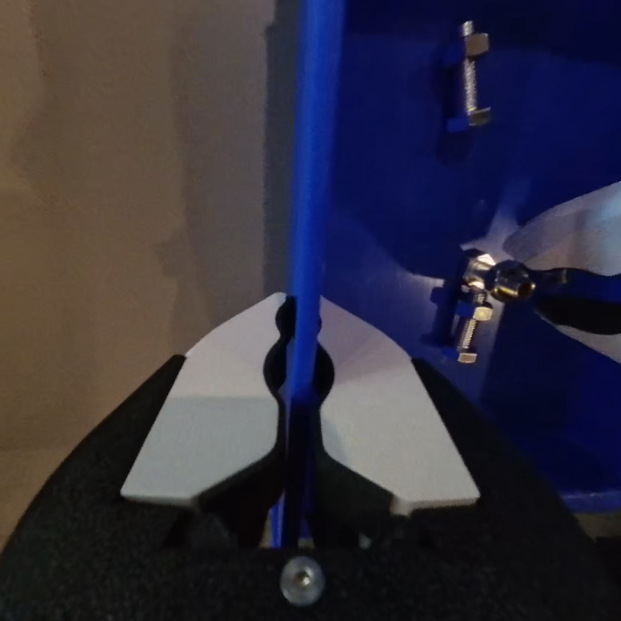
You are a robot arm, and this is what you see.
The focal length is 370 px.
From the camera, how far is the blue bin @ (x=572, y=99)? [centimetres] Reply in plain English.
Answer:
The camera is separated from the blue bin @ (x=572, y=99) by 17.8 centimetres.
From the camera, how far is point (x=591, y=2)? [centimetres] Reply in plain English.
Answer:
The camera is separated from point (x=591, y=2) by 16.7 centimetres.
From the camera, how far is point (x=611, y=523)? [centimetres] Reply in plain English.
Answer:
The camera is separated from point (x=611, y=523) by 28.5 centimetres.
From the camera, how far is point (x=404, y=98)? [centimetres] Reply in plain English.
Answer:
The camera is separated from point (x=404, y=98) by 16.5 centimetres.
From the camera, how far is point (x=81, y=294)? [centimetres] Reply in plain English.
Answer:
The camera is separated from point (x=81, y=294) by 16.4 centimetres.
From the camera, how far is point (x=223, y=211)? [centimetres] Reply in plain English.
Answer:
The camera is separated from point (x=223, y=211) by 16.5 centimetres.
